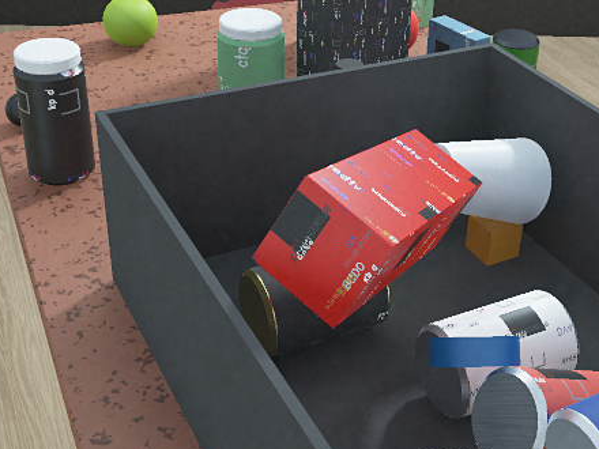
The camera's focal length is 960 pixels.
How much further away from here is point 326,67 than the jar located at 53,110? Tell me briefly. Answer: Estimated 18.9 centimeters.
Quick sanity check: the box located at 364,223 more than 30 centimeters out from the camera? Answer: yep
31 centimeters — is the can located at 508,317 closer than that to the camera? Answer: nope
